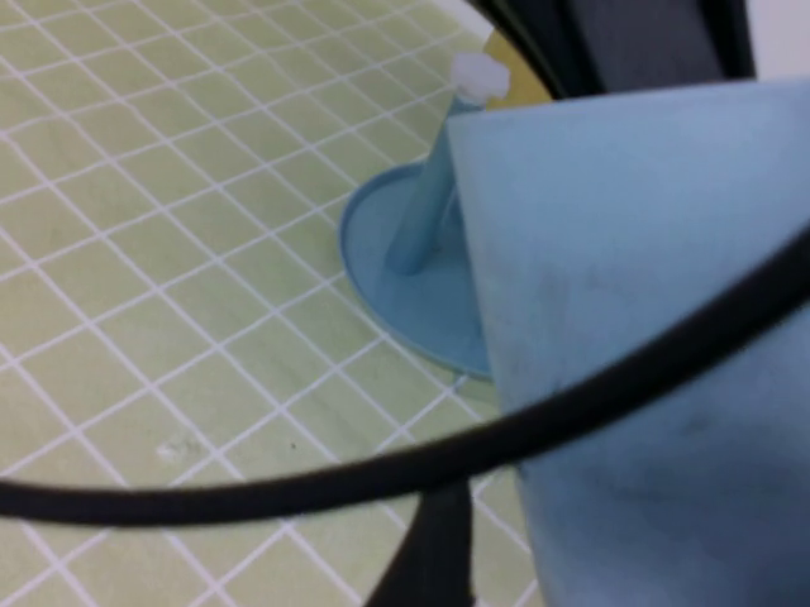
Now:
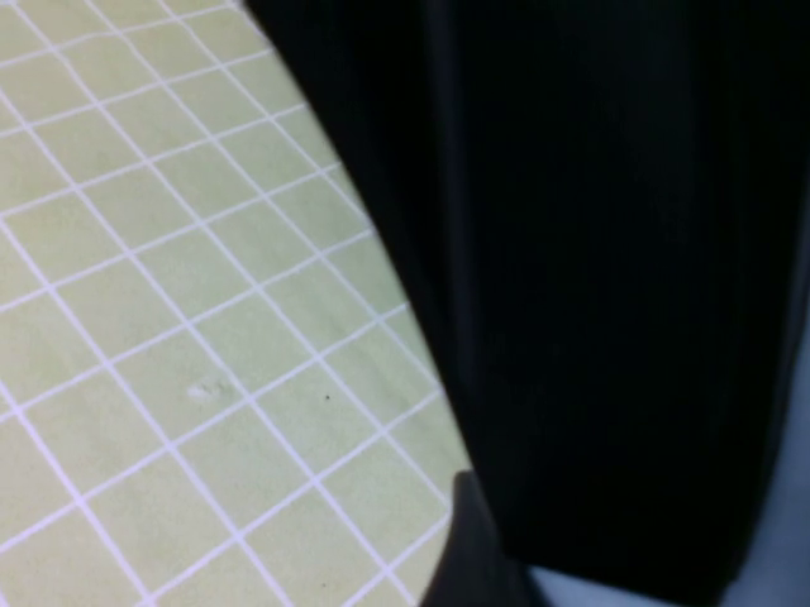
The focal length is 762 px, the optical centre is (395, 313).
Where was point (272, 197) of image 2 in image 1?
[225, 261]
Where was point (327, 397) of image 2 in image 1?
[293, 446]
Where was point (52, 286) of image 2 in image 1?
[16, 360]
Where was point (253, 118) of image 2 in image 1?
[201, 188]
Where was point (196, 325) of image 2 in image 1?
[160, 387]
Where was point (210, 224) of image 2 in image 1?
[167, 290]
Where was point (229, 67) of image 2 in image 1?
[175, 143]
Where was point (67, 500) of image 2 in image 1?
[46, 565]
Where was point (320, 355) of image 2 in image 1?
[283, 407]
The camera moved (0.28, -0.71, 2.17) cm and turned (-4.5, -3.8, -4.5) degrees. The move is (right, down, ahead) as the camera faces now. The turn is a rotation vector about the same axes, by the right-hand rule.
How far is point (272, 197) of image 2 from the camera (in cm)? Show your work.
Match in image 1: (225, 261)
Lens distortion: small
With the camera's turn undone = (225, 261) rotated by (4.5, 3.8, 4.5) degrees = (283, 190)
Parallax in x = 283 - 272 = 11 px
Pixels from centre = 283 - 395 = -112 px
Depth = (focal length * move right - pixels from centre * move ahead) / parallax = (762 * 0.28 - (-112) * 2.17) / 11 = (213.36 - (-243.04)) / 11 = 456.4 / 11 = 41.5 cm
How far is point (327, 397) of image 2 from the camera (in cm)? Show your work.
Match in image 1: (293, 446)
Lens distortion: small
With the camera's turn undone = (293, 446) rotated by (4.5, 3.8, 4.5) degrees = (337, 378)
Parallax in y = 378 - 397 = -19 px
Pixels from centre = 378 - 313 = 65 px
Depth = (focal length * move down - pixels from centre * move ahead) / parallax = (762 * (-0.71) - 65 * 2.17) / (-19) = (-541.02 - 141.05) / (-19) = -682.07 / (-19) = 35.9 cm
